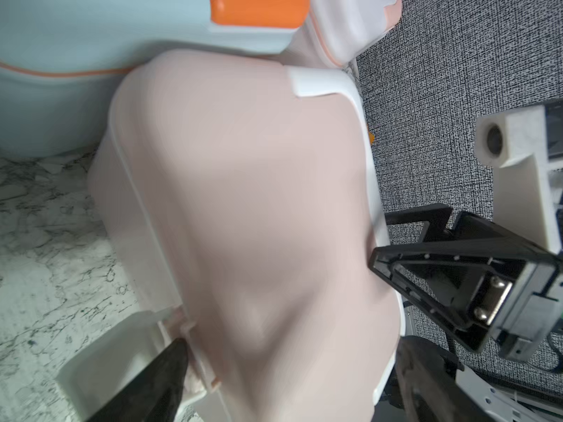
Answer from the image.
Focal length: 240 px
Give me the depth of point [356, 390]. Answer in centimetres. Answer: Approx. 13.8 cm
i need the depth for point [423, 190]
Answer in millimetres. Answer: Approx. 555 mm
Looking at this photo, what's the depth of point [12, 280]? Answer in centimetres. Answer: Approx. 14.9 cm
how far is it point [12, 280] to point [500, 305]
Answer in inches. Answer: Approx. 11.2 in
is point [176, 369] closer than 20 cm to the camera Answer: Yes
